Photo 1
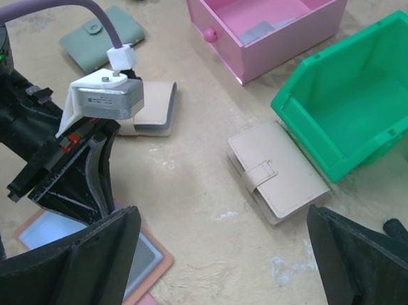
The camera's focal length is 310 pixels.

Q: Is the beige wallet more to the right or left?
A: right
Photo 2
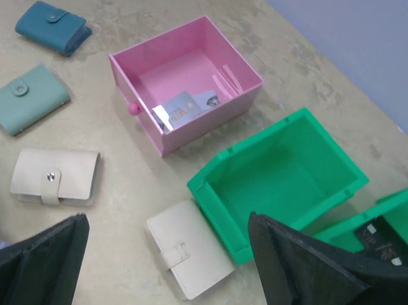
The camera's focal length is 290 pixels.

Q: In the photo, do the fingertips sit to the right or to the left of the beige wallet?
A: right
